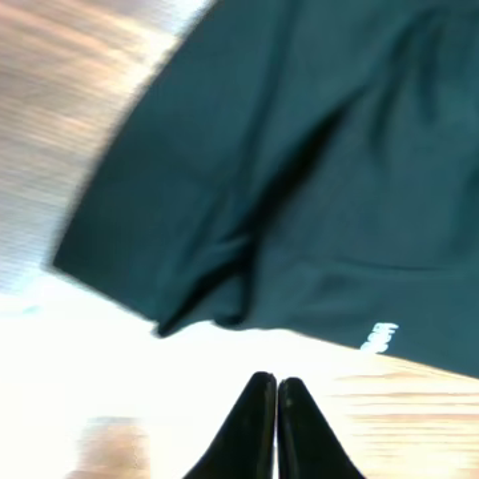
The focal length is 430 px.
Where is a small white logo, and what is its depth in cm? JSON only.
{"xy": [382, 333], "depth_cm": 30.9}
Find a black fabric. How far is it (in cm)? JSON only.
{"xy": [401, 168], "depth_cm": 25.2}
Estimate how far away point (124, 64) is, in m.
0.211
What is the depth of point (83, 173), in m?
0.226
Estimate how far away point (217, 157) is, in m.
0.230
